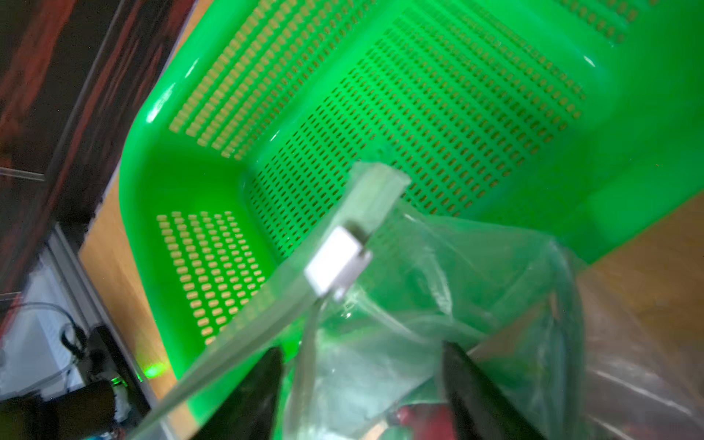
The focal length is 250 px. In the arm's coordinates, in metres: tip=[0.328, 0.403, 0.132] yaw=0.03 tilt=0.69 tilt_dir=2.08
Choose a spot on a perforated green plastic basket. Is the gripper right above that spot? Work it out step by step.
Perforated green plastic basket: at (531, 106)
Where the gripper would land: (408, 303)
Gap right in the image ≈ 0.095 m
Gap up in the image ≈ 0.141 m
Image right, in the arm's axes = (cos(yaw), sin(yaw)) = (cos(0.03), sin(0.03)) = (1.000, 0.030)
Image up, in the arm's axes = (-sin(yaw), cos(yaw)) = (-0.030, 1.000)
Move = gap right * image right + gap up * image up = 0.095 * (1.000, 0.030) + 0.141 * (-0.030, 1.000) = (0.091, 0.144) m
Goal = tip + move = (0.328, 0.403) + (0.091, 0.144) = (0.419, 0.547) m
Distance to move = sqrt(0.091^2 + 0.144^2) = 0.170 m
Lined up (within 0.02 m)? 0.170 >= 0.02, so no
